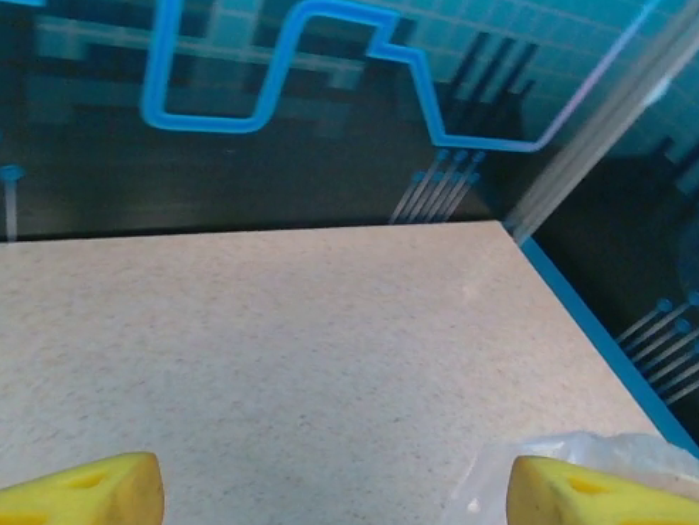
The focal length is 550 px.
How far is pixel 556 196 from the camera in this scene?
0.93 metres

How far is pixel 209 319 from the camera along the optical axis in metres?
0.58

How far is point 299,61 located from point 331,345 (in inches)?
11.95

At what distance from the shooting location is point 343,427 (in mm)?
558

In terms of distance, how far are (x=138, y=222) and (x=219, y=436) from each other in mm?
259

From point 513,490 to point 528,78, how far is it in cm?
71.9

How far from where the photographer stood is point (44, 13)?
412 millimetres

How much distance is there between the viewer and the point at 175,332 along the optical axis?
55.1 cm

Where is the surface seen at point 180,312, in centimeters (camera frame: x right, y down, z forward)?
(-17.7, 5.3, 57.1)

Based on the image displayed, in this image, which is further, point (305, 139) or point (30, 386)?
point (305, 139)

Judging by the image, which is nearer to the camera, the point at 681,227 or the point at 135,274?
the point at 135,274

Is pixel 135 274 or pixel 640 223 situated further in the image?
pixel 640 223

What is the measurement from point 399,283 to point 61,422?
0.44 metres

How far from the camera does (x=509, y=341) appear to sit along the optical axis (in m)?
0.76

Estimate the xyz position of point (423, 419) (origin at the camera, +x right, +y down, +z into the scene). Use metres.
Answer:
(0.081, 0.173, 0.608)

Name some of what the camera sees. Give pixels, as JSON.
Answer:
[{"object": "plastic liner", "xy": [468, 524]}]

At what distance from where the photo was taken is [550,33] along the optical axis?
679 millimetres

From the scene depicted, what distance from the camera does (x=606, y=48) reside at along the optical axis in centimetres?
74.6
